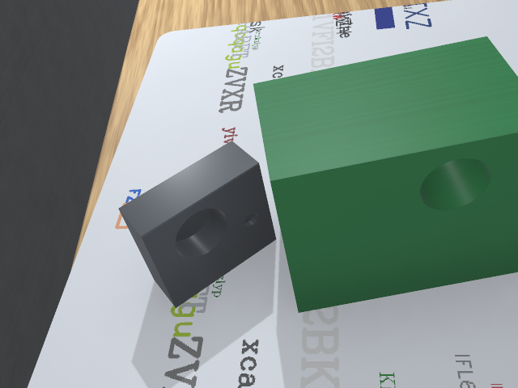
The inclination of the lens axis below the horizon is 45 deg.
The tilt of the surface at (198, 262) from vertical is 0 deg.
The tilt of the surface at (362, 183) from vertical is 0 deg.
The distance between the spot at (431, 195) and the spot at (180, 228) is 5 in.
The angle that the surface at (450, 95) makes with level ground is 0 deg.
